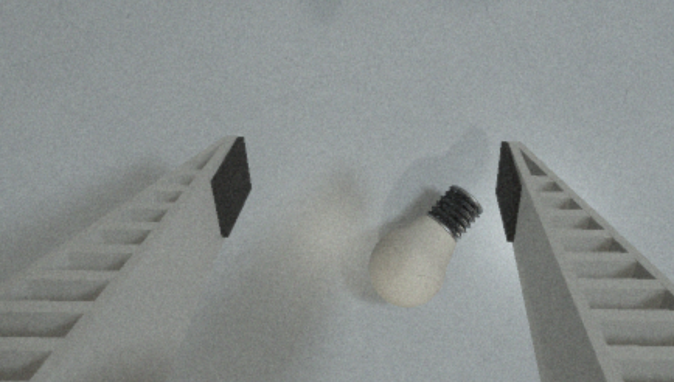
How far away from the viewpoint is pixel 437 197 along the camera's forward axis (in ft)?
0.706

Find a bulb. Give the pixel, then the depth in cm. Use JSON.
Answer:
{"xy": [421, 250], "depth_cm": 18.6}

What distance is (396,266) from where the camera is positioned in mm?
185

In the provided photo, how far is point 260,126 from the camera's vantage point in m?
0.214

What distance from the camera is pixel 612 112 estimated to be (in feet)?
0.727

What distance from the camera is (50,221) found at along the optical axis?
20.8cm

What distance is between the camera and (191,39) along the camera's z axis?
0.707 ft
